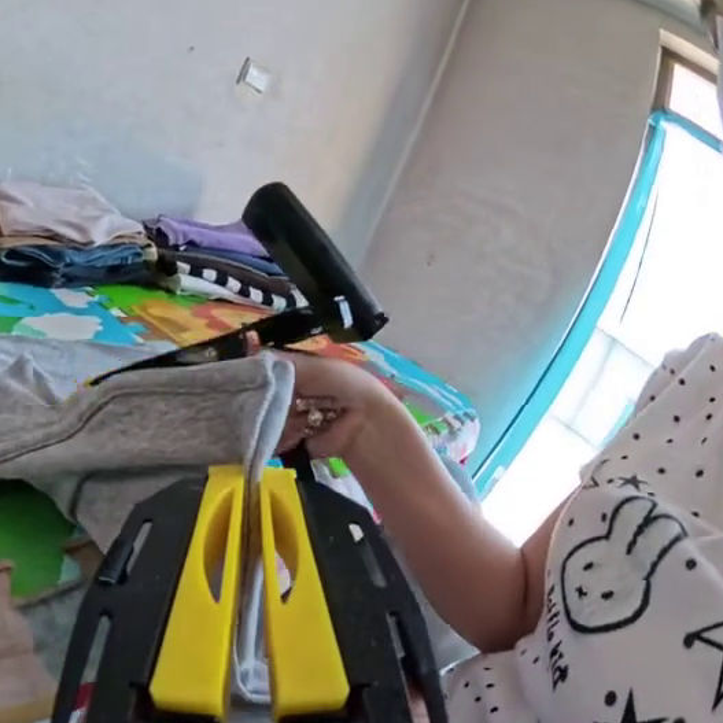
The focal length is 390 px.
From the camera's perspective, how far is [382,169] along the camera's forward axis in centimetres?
205.1

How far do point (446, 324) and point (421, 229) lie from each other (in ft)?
1.75

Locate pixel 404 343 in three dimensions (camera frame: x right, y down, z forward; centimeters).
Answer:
(22.9, -10.0, 213.5)

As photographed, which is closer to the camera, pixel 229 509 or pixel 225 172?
pixel 229 509

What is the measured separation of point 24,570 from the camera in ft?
0.47

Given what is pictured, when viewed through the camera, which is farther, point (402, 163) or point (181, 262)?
point (402, 163)

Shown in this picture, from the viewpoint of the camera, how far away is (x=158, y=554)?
6.9cm

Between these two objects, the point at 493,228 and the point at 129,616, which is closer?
the point at 129,616

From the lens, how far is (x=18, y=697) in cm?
9.0

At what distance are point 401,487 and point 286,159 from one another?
61.72 inches

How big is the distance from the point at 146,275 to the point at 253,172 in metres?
0.78

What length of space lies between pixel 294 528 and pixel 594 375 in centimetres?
218.1

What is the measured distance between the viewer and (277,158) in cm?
146.2

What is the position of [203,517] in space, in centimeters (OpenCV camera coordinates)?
(-3.9, 3.8, 8.5)

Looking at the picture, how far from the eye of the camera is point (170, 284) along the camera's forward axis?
2.855 feet

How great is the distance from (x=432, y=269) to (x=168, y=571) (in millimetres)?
2130

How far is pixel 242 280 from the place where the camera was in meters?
0.99

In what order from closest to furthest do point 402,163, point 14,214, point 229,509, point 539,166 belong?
point 229,509 → point 14,214 → point 539,166 → point 402,163

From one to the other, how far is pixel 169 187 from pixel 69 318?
32.53 inches

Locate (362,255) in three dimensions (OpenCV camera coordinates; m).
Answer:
(0.023, -0.607, 2.252)

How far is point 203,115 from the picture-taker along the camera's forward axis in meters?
1.12

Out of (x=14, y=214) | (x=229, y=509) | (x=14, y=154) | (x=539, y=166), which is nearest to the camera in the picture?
(x=229, y=509)

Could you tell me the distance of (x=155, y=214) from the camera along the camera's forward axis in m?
1.14
